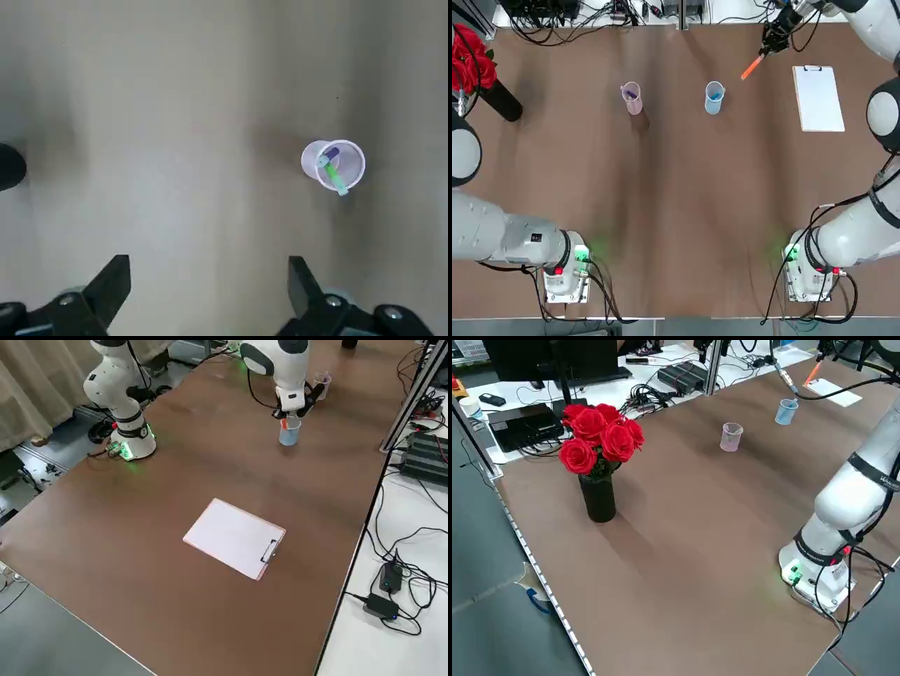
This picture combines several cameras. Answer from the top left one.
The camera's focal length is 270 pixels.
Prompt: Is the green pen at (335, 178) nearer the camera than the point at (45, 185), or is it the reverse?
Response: The green pen at (335, 178)

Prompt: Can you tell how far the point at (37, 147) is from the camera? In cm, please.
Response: 54.7 cm

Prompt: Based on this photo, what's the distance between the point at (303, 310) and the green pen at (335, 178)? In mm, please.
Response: 404 mm

